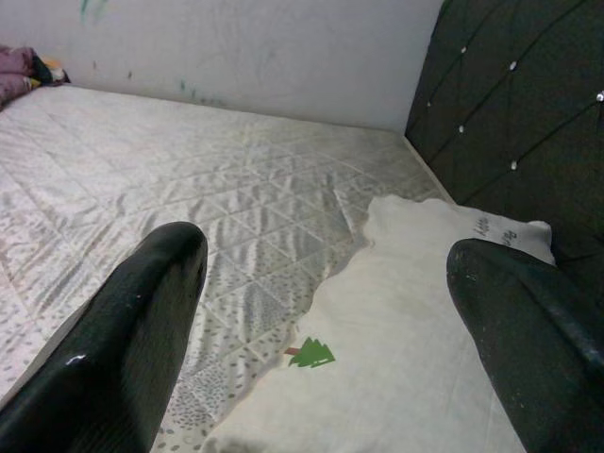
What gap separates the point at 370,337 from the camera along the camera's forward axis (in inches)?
15.24

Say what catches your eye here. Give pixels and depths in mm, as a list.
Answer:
- pillow (406, 378): 346 mm

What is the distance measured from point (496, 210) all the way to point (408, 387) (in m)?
0.607

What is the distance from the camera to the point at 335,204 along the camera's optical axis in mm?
912

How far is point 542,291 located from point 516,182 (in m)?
0.806

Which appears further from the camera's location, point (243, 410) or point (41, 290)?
point (41, 290)

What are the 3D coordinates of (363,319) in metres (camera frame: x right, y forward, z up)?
(0.059, 0.410, -0.097)

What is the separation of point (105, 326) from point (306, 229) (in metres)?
0.739

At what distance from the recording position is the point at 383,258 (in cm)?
50.6

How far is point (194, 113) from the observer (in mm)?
1283

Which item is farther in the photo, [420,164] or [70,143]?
[420,164]

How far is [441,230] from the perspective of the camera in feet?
1.839

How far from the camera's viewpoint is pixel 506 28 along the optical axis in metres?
0.861

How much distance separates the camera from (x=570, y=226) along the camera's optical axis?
0.632m

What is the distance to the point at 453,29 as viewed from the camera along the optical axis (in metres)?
1.116

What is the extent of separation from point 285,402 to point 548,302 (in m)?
0.326

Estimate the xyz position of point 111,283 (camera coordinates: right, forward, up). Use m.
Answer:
(-0.035, 0.070, -0.010)

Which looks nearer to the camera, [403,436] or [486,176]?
[403,436]
